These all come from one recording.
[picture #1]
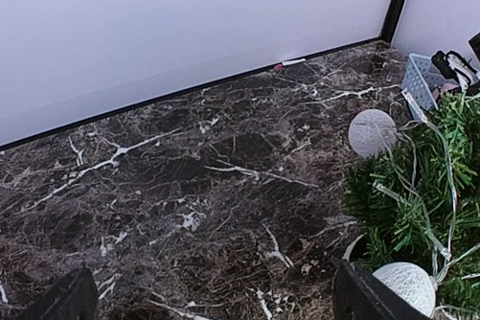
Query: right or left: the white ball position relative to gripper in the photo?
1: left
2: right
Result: 2
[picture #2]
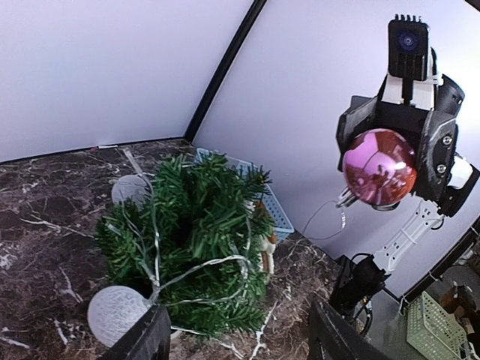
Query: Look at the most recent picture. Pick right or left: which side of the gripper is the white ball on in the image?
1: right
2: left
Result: 2
